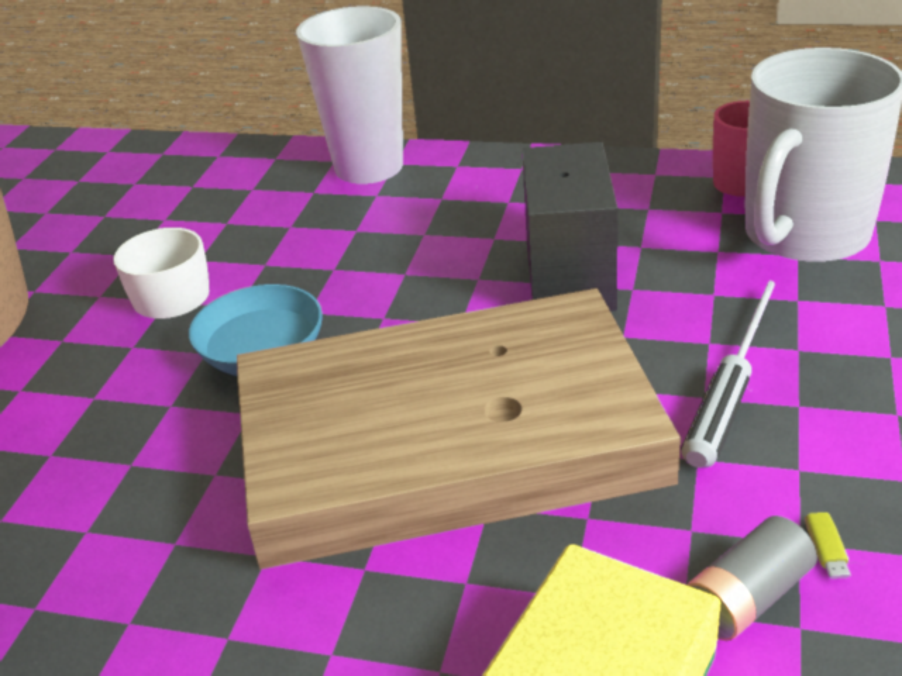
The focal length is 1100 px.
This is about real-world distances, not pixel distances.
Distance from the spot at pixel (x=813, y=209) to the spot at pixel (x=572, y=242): 14 cm
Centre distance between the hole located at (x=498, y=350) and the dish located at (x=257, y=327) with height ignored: 14 cm
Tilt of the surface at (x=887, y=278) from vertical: 90 deg
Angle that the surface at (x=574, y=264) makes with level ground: 90 deg
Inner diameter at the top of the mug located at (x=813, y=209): 7 cm
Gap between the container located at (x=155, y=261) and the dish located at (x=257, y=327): 2 cm
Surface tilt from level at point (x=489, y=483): 89 deg
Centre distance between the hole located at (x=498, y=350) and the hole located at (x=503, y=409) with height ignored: 4 cm
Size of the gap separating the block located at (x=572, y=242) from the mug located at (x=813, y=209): 7 cm
